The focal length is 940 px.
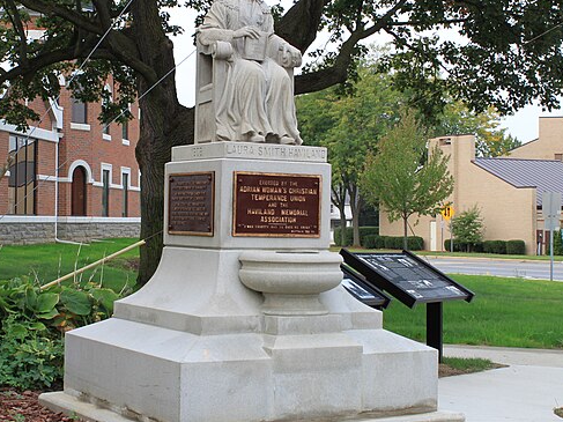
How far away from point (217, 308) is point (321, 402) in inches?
41.5

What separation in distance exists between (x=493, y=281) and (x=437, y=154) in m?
28.0

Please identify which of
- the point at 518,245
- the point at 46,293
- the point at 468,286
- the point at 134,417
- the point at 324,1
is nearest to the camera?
the point at 134,417

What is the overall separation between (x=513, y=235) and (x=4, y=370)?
48.2 m

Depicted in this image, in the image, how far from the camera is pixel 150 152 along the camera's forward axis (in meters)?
16.6

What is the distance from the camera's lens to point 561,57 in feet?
58.4

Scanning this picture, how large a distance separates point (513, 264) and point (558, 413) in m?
33.2

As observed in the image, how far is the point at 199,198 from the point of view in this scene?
25.3 feet

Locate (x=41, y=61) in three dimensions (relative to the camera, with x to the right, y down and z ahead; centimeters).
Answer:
(-464, -288, 1782)

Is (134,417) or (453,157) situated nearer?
(134,417)

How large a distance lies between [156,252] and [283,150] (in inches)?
339

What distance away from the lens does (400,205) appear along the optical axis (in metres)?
49.7

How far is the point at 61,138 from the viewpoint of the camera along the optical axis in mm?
34699

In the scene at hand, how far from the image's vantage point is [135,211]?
43.7m

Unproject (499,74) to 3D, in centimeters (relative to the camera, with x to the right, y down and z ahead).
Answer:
(440, -275, 1893)

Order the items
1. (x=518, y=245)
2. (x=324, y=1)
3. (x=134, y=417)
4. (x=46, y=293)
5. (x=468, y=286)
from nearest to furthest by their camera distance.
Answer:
(x=134, y=417)
(x=46, y=293)
(x=324, y=1)
(x=468, y=286)
(x=518, y=245)

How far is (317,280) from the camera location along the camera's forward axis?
285 inches

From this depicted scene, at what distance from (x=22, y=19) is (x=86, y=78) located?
1939 mm

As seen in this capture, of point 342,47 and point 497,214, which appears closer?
point 342,47

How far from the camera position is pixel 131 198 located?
43182 millimetres

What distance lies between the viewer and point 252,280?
7.29 meters

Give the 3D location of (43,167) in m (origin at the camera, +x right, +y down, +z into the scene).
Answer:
(-8.49, -1.56, 33.01)

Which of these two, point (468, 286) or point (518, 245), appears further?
point (518, 245)
